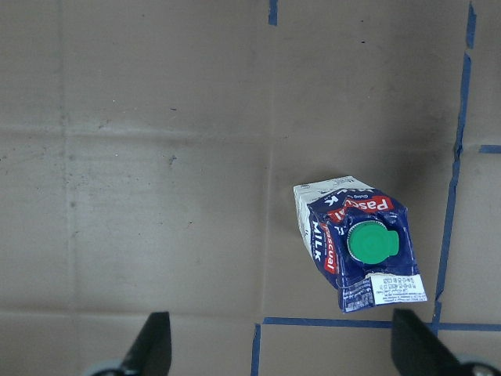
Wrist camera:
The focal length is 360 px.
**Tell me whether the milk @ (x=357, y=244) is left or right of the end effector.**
right

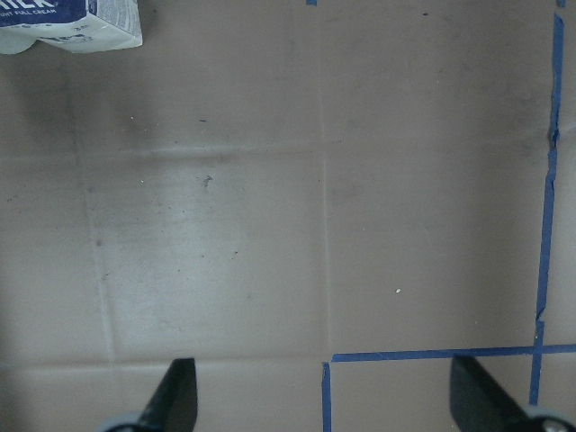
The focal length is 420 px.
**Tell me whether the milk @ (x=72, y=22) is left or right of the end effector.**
left

